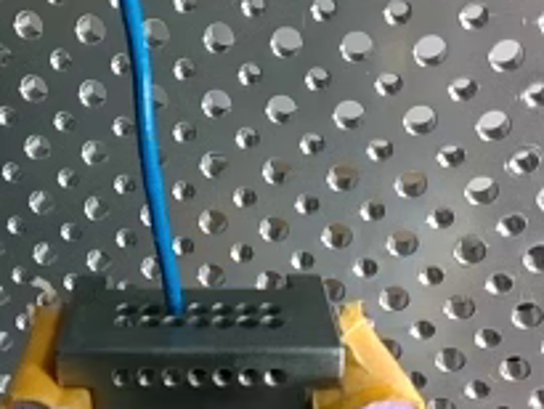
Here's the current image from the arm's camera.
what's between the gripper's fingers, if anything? a dark block with holes
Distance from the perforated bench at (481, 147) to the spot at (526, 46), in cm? Roughly 3.0 cm in a straight line.
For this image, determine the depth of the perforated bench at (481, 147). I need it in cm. The depth is 24.0 cm.
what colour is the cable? the cable is blue.
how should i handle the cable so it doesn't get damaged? gently, without kinking or yanking it
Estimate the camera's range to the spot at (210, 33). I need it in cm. It's about 23.9 cm away.
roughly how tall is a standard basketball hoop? a standard basketball hoop's rim is about 3 metres, or 10 feet, off the floor.
